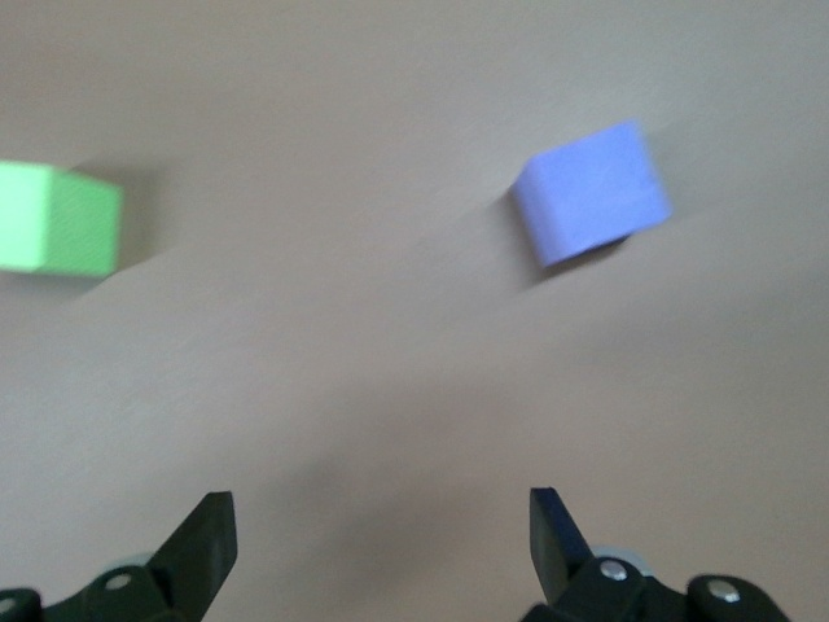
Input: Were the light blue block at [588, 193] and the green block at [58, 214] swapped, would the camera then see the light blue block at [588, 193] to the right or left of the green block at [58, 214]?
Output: Left
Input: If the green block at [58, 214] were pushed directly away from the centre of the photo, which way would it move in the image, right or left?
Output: Left
